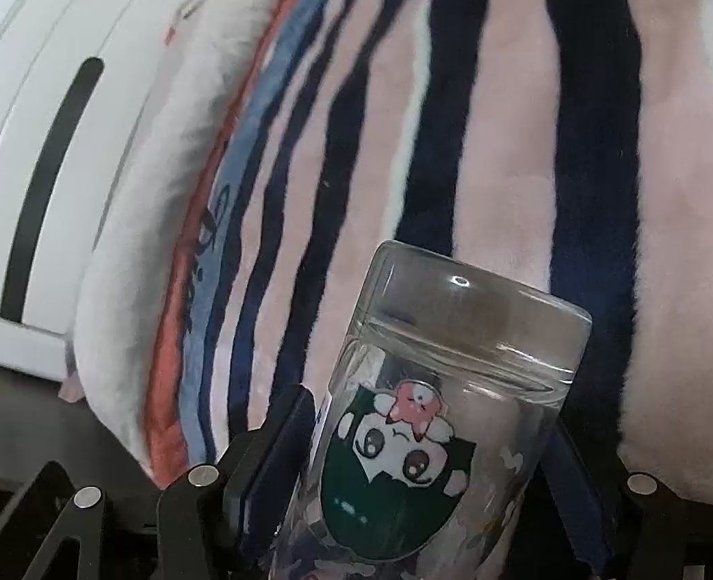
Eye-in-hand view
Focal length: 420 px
From the viewpoint of this shot, is point (356, 531) under 13 centimeters away? (Y/N)
Answer:
Y
Looking from the camera, how much further away is point (343, 133) than point (415, 373)? Reply in plain English.
Answer:
The depth gap between point (415, 373) and the farther point (343, 133) is 13.7 centimeters.
Estimate depth: point (215, 248). Reply in plain English.
Answer:
Measured from the camera, point (215, 248) is 34.4 centimeters away.
Say whether point (694, 344) sits closer to the lens than point (319, 215) does. (Y/N)
Answer:
Y
Quick one: depth of point (670, 321)? Reply in plain English.
Answer:
The distance between the lens and point (670, 321) is 8.1 centimeters.
How far off is point (215, 248) from point (670, 321)? Reply in plain English.
Answer:
A straight line from point (670, 321) to point (215, 248) would be 33.1 centimeters long.
Distance of point (694, 344) relative to point (356, 531)? Reply in plain English.
Answer:
The actual distance between point (356, 531) and point (694, 344) is close to 8.8 centimeters.
